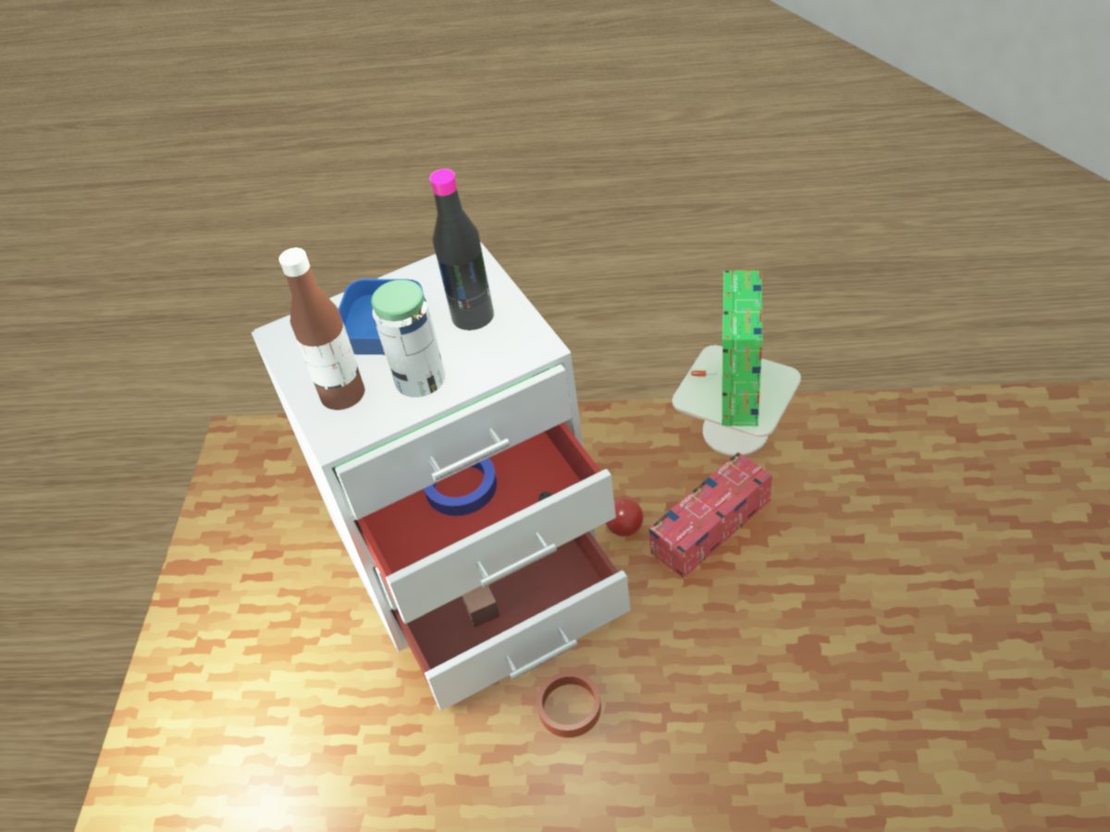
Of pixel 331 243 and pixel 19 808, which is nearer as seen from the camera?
pixel 19 808

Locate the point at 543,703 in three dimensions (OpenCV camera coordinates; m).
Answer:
(-0.017, 0.417, 1.587)

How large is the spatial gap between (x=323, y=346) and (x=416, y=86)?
10.132 feet

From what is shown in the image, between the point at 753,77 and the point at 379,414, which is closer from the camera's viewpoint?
the point at 379,414

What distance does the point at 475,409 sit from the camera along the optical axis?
4.591 feet

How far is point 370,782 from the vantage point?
1.54 meters

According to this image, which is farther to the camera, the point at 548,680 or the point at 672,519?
the point at 672,519

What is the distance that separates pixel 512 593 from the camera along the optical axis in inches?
67.43

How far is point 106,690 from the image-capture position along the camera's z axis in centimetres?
254.2

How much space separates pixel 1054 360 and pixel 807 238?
809mm

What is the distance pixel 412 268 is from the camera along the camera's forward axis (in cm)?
158.2

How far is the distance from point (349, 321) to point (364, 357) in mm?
77

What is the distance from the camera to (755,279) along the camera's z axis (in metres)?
1.70

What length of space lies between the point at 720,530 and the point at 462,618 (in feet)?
1.40

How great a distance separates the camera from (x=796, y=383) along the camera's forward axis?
181.1 centimetres

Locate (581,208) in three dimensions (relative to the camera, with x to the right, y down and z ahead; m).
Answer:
(0.086, -0.676, 3.560)

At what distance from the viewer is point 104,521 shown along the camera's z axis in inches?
113.57
